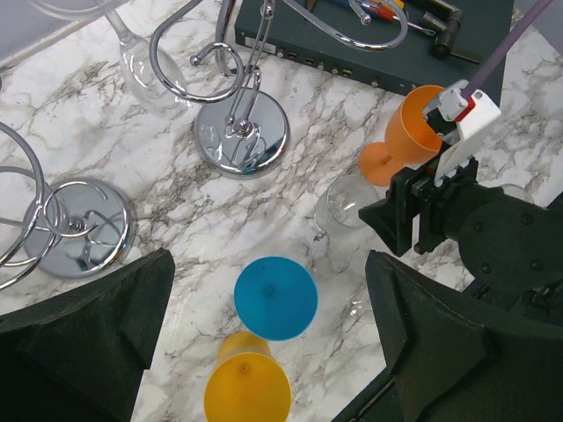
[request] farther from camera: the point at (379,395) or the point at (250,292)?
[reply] point at (379,395)
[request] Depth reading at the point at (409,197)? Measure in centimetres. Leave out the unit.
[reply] 31.0
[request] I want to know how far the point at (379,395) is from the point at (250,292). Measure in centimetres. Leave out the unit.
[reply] 29.5
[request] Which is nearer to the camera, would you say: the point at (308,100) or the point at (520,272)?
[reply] point at (520,272)
